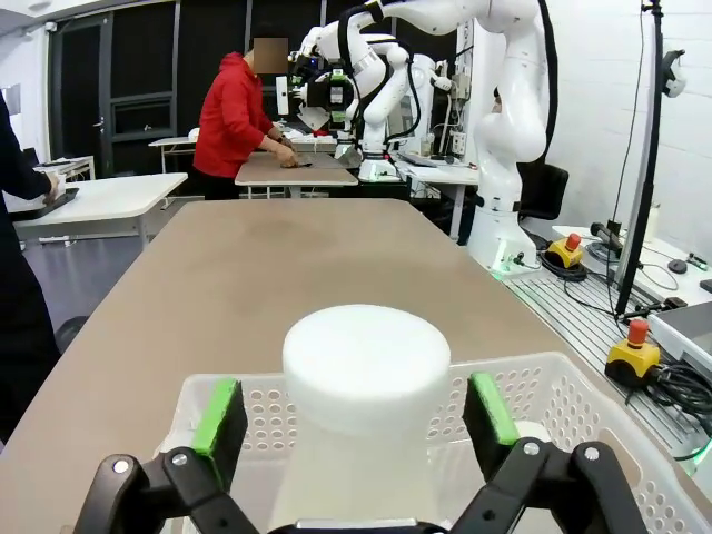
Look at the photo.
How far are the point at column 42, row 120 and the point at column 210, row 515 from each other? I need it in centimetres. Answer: approx. 570.9 cm
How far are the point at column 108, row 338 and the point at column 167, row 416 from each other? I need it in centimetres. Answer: approx. 16.0 cm
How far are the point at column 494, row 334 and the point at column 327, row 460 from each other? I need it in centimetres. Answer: approx. 39.3 cm
